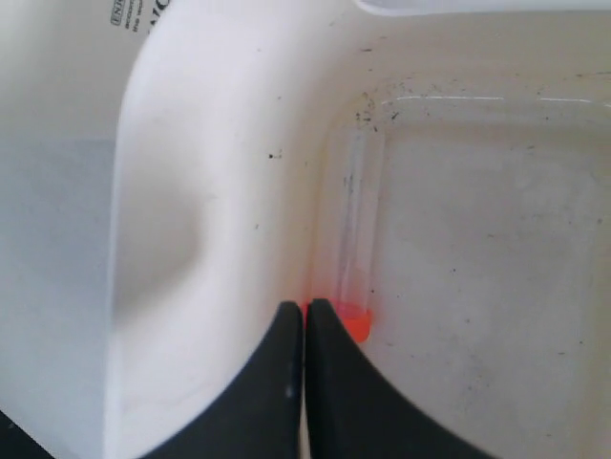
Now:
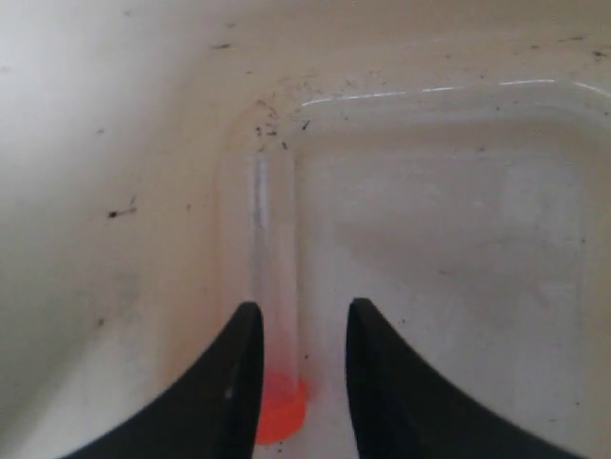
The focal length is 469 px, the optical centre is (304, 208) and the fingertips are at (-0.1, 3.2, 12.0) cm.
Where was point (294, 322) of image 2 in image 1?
[369, 263]
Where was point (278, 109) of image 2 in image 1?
[376, 101]
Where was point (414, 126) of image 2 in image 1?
[481, 125]
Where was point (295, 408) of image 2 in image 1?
[363, 325]
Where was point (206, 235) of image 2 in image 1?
[313, 187]
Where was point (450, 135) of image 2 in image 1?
[508, 134]
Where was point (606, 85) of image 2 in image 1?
out of view
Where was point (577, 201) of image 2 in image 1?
[599, 191]
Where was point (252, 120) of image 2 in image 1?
[355, 107]
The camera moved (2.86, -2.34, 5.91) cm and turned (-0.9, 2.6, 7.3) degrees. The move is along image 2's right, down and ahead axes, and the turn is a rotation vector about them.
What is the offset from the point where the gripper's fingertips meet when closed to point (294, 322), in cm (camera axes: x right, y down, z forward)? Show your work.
Same point in image 1: (369, 263)
Lens distortion: small
Corrected for the turn = (369, 263) rotated by (0.9, -2.6, -7.3) degrees = (353, 248)
Shift in y = 248 − 322 = -74 px
Pixels from centre = 248 − 208 = 40 px
Depth = (focal length × move down − pixels from centre × move ahead) / shift = (469 × (-2.34) − 40 × 5.91) / (-74) = (-1097.46 − 236.4) / (-74) = -1333.86 / (-74) = 18.0 cm
Right of the camera = (x − centre x) × depth / focal length = (294 − 304) × 18.0 / 469 = -0.4 cm
Down from the camera = (y − centre y) × depth / focal length = (322 − 208) × 18.0 / 469 = 4.4 cm
From the fingertips = (right, down, depth) − fingertips = (-0.4, 4.4, 18.0) − (-0.1, 3.2, 12.0) = (-0.3, 1.2, 6.0) cm
Between the fingers? no
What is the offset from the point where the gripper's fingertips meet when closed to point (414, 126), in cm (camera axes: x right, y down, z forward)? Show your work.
Same point in image 1: (481, 125)
Lens distortion: small
Corrected for the turn = (481, 125) rotated by (0.9, -2.6, -7.3) degrees = (445, 98)
Shift in x = 445 − 414 = 31 px
Pixels from centre = 445 − 304 = 141 px
Depth = (focal length × move right − pixels from centre × move ahead) / shift = (469 × 2.86 − 141 × 5.91) / 31 = (1341.34 − 833.31) / 31 = 508.03 / 31 = 16.4 cm
Right of the camera = (x − centre x) × depth / focal length = (414 − 304) × 16.4 / 469 = 3.8 cm
Down from the camera = (y − centre y) × depth / focal length = (126 − 208) × 16.4 / 469 = -2.9 cm
From the fingertips = (right, down, depth) − fingertips = (3.8, -2.9, 16.4) − (-0.1, 3.2, 12.0) = (3.9, -6.1, 4.4) cm
Between the fingers? no
